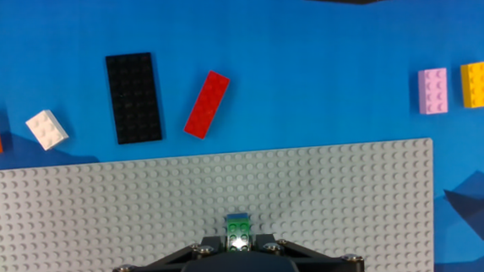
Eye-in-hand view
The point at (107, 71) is 0.000 m above the table.
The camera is 0.283 m above the table.
